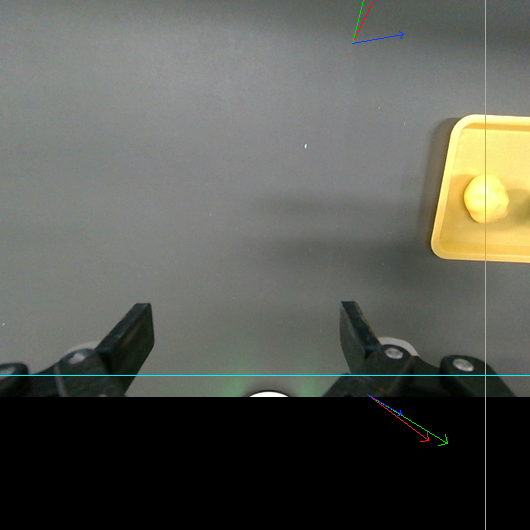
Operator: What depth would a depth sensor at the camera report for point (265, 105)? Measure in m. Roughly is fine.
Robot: 0.56 metres
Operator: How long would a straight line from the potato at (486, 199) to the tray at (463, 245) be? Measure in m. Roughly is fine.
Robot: 0.11 metres
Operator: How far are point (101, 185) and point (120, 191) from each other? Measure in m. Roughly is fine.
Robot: 0.04 metres
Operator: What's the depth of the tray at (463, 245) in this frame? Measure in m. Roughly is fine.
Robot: 0.62 metres
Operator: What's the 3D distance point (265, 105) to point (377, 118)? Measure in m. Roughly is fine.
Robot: 0.20 metres
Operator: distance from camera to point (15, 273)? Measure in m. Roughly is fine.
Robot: 0.65 metres
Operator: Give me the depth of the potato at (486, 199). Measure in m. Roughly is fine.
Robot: 0.55 metres
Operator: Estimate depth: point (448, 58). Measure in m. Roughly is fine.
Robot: 0.54 metres
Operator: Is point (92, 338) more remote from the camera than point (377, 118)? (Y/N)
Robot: Y
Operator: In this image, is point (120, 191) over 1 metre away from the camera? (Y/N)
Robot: N
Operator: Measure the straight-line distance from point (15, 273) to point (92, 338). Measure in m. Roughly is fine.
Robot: 0.21 metres
